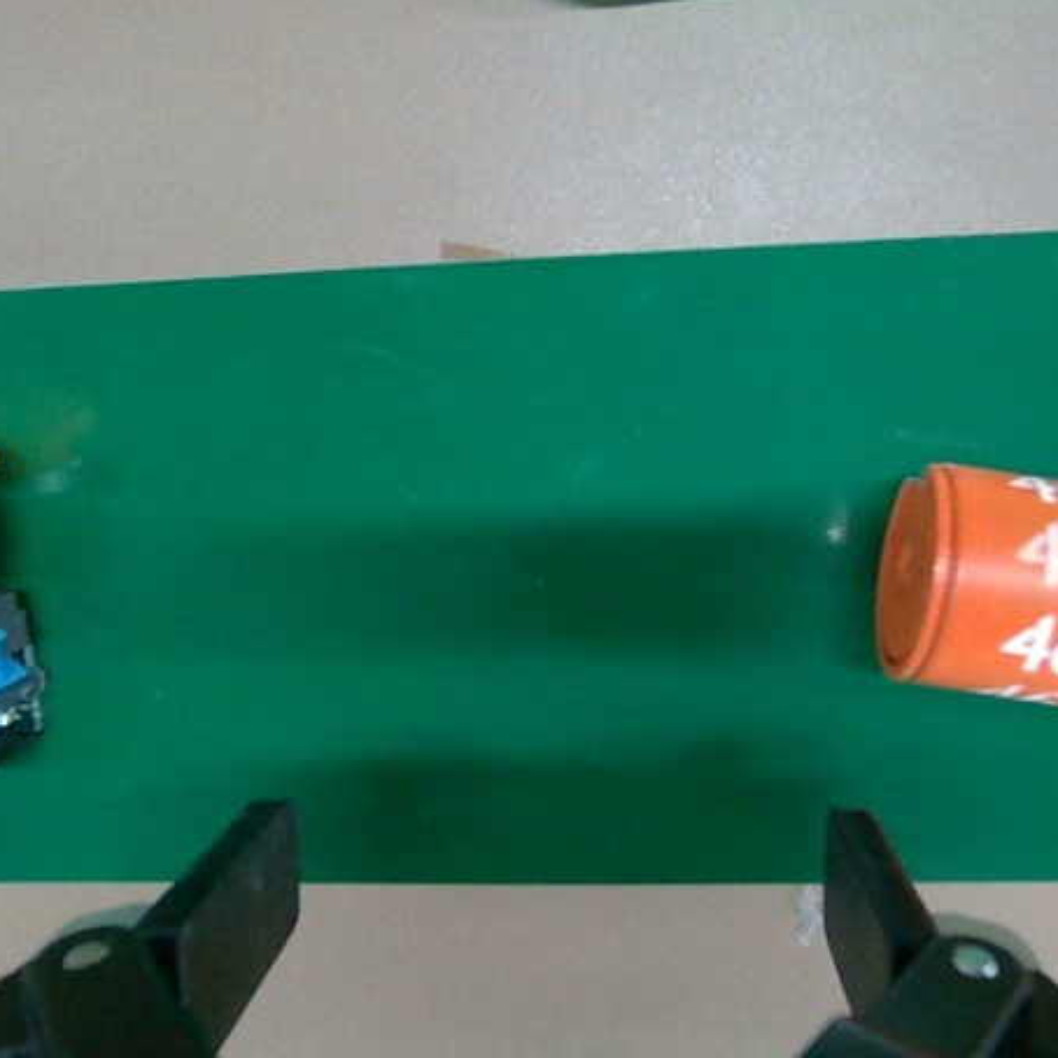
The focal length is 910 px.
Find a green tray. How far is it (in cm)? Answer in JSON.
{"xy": [478, 562], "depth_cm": 21.0}
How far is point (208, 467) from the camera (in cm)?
21.1
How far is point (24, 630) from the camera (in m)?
0.218
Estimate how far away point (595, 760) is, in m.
0.215
